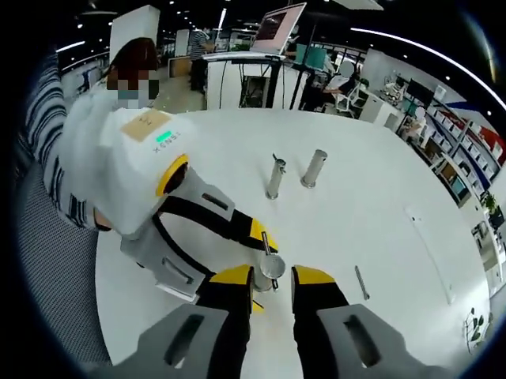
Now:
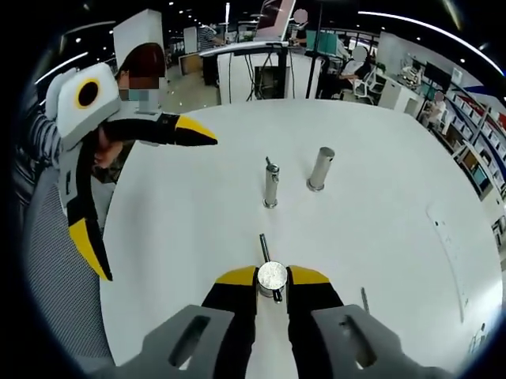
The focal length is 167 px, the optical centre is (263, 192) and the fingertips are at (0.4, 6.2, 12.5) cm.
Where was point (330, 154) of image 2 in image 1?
[324, 155]
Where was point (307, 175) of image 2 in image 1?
[302, 173]
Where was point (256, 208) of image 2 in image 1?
[259, 198]
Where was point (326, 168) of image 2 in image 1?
[319, 167]
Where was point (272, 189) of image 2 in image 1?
[276, 182]
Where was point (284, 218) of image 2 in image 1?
[284, 208]
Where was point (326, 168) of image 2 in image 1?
[320, 167]
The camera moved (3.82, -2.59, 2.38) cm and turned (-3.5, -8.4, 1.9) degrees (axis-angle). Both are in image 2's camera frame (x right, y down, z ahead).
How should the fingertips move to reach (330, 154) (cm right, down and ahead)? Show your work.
Same point in image 1: (324, 155)
Lens distortion: small
Corrected for the turn = (324, 155) rotated by (3.5, 8.4, -1.9) degrees = (353, 139)
Disparity in x = 353 - 330 = 23 px
Pixels from centre = 353 - 263 = 90 px
Depth = (focal length · move right - pixels from centre · move ahead) / disparity = (167 · 3.82 - 90 · 2.38) / 23 = (637.94 - 214.2) / 23 = 423.74 / 23 = 18.4 cm
Right of the camera ≈ 8.1 cm
Down from the camera ≈ -4.6 cm
From the fingertips = (right, down, depth) - fingertips = (8.1, -4.6, 18.4) - (0.4, 6.2, 12.5) = (7.7, -10.8, 5.9) cm
Would the fingertips close on that exact spot? no
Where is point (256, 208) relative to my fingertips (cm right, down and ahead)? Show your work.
Same point in image 1: (259, 198)
Lens distortion: small
Corrected for the turn = (259, 198) rotated by (3.5, 8.4, -1.9) degrees = (284, 188)
Disparity in x = 284 - 256 = 28 px
Pixels from centre = 284 - 263 = 21 px
Depth = (focal length · move right - pixels from centre · move ahead) / disparity = (167 · 3.82 - 21 · 2.38) / 28 = (637.94 - 49.98) / 28 = 587.96 / 28 = 21.0 cm
Right of the camera = (x - centre x) · depth / focal length = (256 - 263) · 21.0 / 167 = -0.9 cm
Down from the camera = (y - centre y) · depth / focal length = (208 - 192) · 21.0 / 167 = 2.0 cm
From the fingertips = (right, down, depth) - fingertips = (-0.9, 2.0, 21.0) - (0.4, 6.2, 12.5) = (-1.3, -4.2, 8.5) cm
Would the fingertips close on that exact spot? no
